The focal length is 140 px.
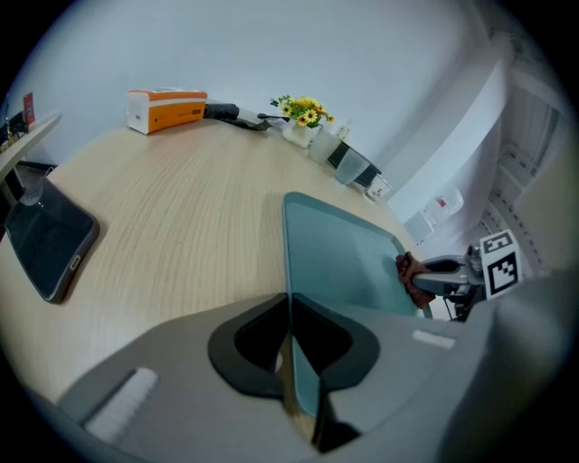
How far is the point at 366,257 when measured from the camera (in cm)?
19.9

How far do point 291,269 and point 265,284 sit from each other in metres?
0.036

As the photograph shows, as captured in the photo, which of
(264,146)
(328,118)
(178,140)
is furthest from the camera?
(328,118)

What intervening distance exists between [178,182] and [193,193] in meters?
0.026

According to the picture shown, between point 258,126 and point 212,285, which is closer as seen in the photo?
point 212,285

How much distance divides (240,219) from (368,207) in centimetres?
39.3

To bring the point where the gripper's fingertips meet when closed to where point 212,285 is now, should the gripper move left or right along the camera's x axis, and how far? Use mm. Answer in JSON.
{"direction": "left", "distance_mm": 65}

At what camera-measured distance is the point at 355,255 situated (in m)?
0.188

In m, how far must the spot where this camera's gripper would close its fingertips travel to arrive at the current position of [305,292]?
0.022

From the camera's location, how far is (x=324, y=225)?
19.8 cm

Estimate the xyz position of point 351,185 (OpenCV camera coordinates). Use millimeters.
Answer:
(215, -150, 437)

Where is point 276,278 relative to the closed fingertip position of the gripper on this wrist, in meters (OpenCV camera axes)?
(-0.019, -0.009, 0.007)

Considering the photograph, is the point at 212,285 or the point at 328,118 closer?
the point at 212,285

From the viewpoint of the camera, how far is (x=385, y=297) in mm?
160

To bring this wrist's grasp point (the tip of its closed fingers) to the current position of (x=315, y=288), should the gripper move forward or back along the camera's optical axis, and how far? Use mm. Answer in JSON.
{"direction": "forward", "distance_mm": 24}

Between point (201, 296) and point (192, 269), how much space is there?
2.2 cm

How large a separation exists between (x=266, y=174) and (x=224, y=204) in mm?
106

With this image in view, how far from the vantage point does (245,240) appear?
126mm

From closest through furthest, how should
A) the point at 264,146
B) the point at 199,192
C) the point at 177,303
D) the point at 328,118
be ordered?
1. the point at 177,303
2. the point at 199,192
3. the point at 264,146
4. the point at 328,118

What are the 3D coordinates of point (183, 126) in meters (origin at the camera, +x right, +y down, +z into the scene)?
(-0.222, -0.217, 0.202)

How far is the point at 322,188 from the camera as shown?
291 mm

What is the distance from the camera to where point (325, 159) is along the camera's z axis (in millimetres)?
400

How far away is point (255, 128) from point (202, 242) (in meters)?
0.390

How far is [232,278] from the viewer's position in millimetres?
99

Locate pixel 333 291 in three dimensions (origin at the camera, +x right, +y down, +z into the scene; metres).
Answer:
(0.049, 0.069, 0.139)

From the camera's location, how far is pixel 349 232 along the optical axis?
8.62 inches

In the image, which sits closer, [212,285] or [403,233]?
[212,285]
